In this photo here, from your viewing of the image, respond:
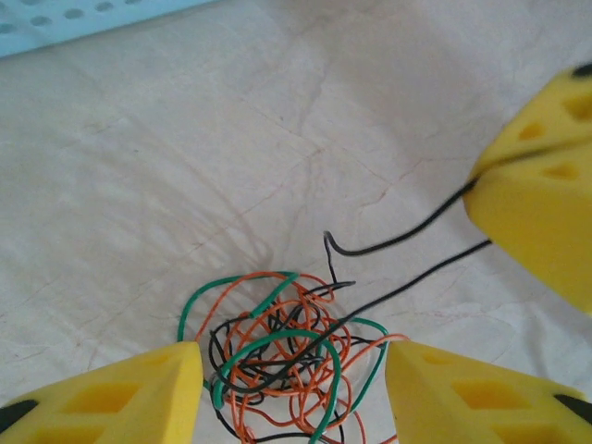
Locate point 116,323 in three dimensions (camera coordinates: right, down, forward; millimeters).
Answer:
(-88, 50, 182)

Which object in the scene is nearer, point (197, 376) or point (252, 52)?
point (197, 376)

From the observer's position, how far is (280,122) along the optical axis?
0.751 feet

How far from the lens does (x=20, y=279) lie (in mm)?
171

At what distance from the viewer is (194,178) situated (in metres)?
0.206

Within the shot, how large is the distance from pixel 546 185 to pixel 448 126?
22.8cm

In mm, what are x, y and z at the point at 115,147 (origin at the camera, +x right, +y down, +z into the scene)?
(-94, -41, 193)

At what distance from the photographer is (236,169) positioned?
215mm

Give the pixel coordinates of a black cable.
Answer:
(407,236)

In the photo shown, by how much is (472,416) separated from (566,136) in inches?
2.39

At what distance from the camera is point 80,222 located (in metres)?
0.183

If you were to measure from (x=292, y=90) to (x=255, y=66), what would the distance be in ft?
0.090

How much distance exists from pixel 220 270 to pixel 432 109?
0.199m

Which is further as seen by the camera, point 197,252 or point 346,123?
point 346,123

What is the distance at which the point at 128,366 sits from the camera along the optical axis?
7.6 centimetres

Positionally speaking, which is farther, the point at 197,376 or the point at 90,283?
the point at 90,283

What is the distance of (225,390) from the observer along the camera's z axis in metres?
0.186

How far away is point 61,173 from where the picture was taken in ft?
0.599
